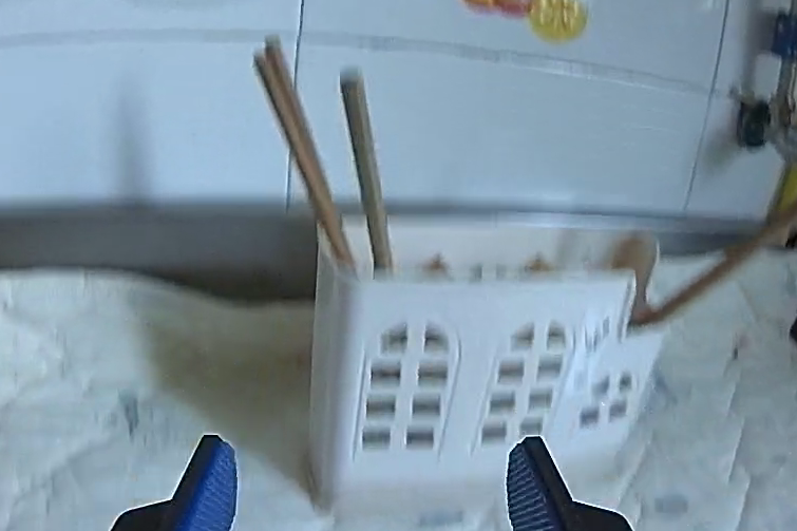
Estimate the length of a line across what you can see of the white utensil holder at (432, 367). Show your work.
Real size ≈ 15.1 cm
Edge pixels: (482, 500), (491, 225)
Apparent size = √((491 − 482)² + (500 − 225)²) = 275 px
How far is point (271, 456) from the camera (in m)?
0.37
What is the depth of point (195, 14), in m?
0.36
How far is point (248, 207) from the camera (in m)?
0.42
